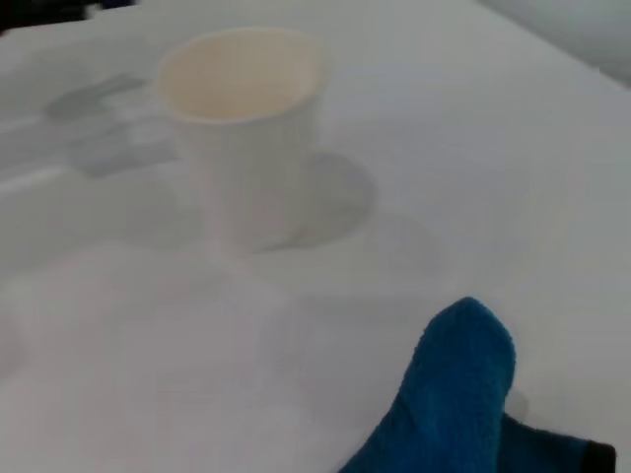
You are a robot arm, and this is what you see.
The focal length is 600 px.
<question>Determine whether the point at (544,408) is located at a distance greater than 40cm from the camera. (yes/no)</question>
<answer>no</answer>
<question>Is the point at (64,371) more than 58cm from where the picture was taken? (yes/no)</question>
<answer>no</answer>
<question>What's the z-distance of the point at (499,182) from the camera?</question>
<answer>roughly 35.1cm</answer>
<question>How far is the point at (499,182) away from the point at (352,40)?</question>
<answer>roughly 19.5cm</answer>
<question>How much distance separates the camera from the point at (519,304)?</question>
<answer>roughly 29.0cm</answer>
<question>Along the viewing direction, how far away is the point at (352,40)?</question>
<answer>roughly 47.8cm</answer>
<question>Need depth of the point at (49,390) from the camera.</question>
<answer>roughly 26.4cm</answer>
<question>What is the distance between the camera and the point at (197,262)?</question>
<answer>roughly 31.4cm</answer>
